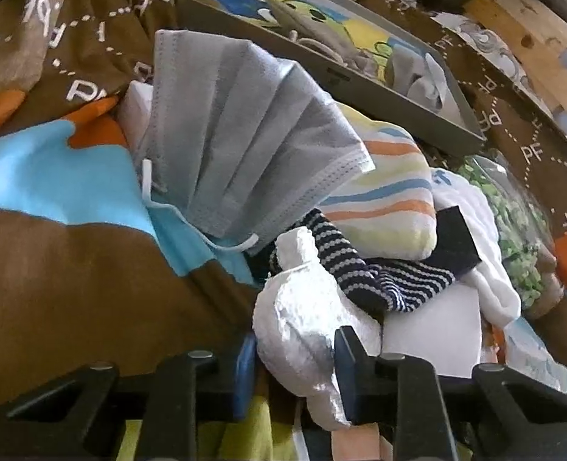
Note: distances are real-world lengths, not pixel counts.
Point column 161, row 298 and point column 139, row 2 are 11.1 inches apart.
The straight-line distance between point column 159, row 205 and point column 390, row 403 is 5.8 inches.
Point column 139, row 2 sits 13.0 inches from the camera.
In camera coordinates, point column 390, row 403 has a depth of 3.6 inches.
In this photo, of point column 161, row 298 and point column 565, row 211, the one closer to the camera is point column 161, row 298.
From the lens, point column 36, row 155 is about 6.6 inches away.
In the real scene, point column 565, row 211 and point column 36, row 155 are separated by 21.7 inches, point to point.
